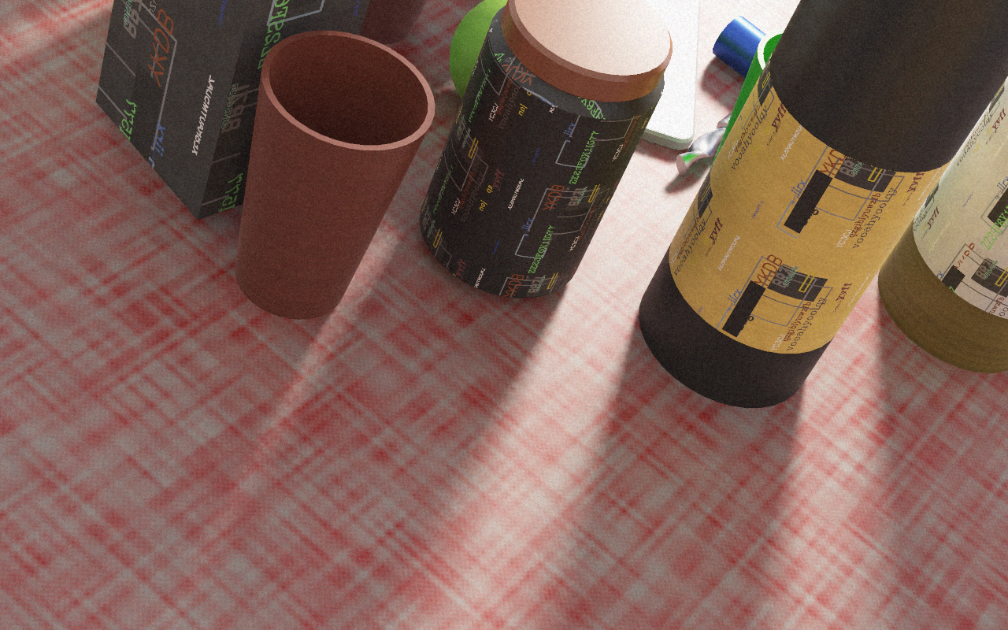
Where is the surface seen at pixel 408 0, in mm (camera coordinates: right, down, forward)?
(-49, -162, 879)

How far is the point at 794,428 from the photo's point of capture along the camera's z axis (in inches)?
31.59

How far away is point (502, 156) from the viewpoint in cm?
74.0

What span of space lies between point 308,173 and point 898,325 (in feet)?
1.136

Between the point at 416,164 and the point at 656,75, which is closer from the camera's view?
the point at 656,75

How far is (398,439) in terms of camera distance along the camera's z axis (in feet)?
2.378

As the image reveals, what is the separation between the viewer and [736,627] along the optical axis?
71.2cm

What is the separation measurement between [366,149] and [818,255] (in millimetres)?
201

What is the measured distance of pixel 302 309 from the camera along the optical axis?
748 mm

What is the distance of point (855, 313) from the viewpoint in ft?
2.860

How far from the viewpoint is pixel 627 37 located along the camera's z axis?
0.727 meters

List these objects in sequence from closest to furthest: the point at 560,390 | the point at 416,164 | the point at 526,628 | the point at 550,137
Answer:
the point at 526,628 → the point at 550,137 → the point at 560,390 → the point at 416,164

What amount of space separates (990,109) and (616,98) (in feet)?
0.689

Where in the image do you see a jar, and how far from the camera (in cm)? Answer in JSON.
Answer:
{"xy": [543, 140], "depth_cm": 72.6}

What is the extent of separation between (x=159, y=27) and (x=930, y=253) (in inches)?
15.27

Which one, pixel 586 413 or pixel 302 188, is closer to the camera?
pixel 302 188

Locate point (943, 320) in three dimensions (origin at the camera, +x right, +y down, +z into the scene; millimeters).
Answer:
(220, 3, 853)

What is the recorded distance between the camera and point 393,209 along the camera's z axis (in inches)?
32.25
